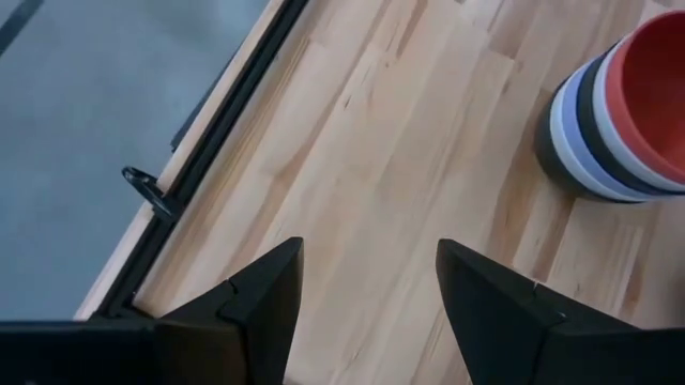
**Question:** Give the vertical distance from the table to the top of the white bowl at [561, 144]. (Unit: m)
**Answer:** It reaches 0.091 metres.

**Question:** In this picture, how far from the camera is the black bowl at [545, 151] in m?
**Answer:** That's 0.373 metres.

